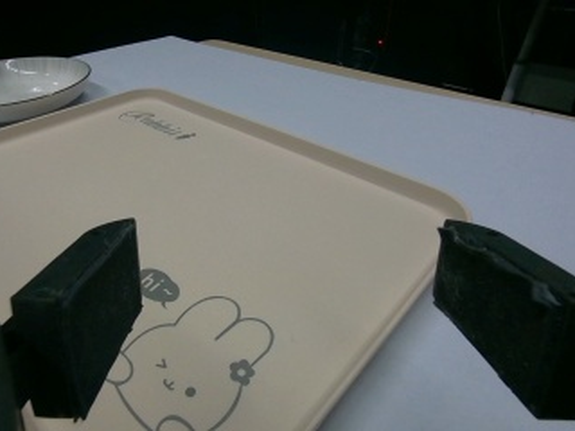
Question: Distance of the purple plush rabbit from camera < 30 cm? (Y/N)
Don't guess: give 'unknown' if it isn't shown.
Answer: unknown

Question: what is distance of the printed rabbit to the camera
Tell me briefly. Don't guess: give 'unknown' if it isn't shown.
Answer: It's roughly 17.0 cm from the lens.

